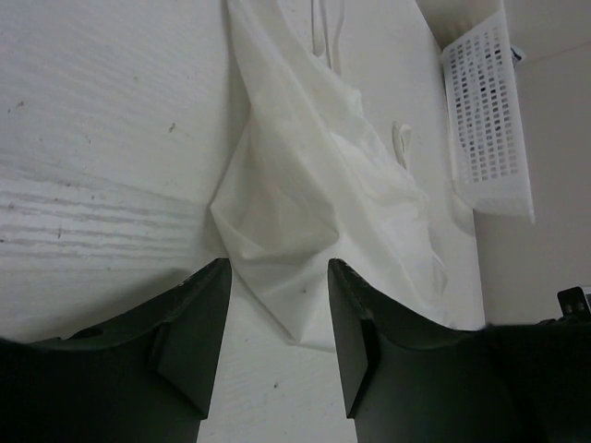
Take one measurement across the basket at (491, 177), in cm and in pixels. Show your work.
Real span ≈ 10.3 cm
Edge pixels: (451, 124), (519, 115)
Apparent span = sqrt((519 - 451)^2 + (124 - 115)^2) = 69 px
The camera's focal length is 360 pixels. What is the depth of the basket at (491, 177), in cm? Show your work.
Depth = focal length * real span / apparent span = 360 * 10.3 / 69 = 53.7 cm
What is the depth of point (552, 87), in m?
0.722
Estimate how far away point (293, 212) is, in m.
0.186
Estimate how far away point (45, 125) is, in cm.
11.5
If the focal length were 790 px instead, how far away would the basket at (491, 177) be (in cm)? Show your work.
Depth = focal length * real span / apparent span = 790 * 10.3 / 69 = 117.9 cm
